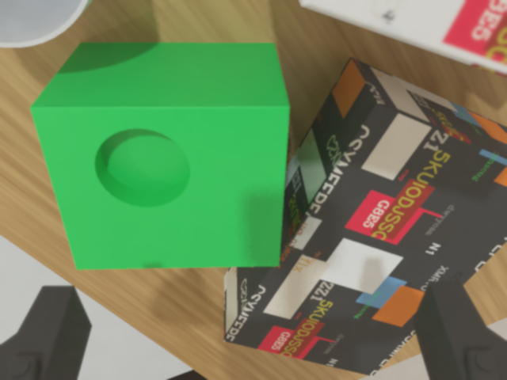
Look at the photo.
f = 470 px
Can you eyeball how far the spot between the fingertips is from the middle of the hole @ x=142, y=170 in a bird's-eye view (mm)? about 42 mm
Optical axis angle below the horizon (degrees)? about 54 deg
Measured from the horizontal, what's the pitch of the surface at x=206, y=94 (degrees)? about 90 deg
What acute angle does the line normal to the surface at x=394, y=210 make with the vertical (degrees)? about 0 deg
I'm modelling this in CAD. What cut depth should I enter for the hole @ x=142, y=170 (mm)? about 12 mm
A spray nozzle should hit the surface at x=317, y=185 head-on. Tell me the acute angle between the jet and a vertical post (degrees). about 90 deg
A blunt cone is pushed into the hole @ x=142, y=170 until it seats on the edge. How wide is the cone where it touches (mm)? about 39 mm
